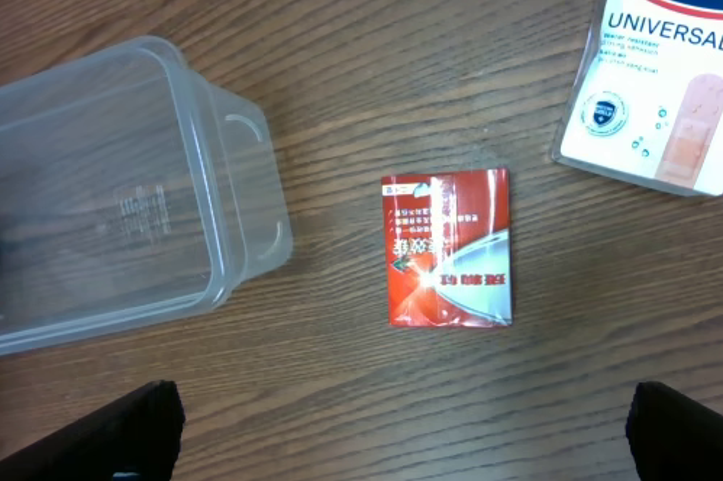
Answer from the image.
Q: What is the remaining forward travel for the fingers to reach the red box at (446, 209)? In metres, please. No need to be exact. Leave out the unit.
A: 0.17
Q: left or right of the gripper, the red box?
A: right
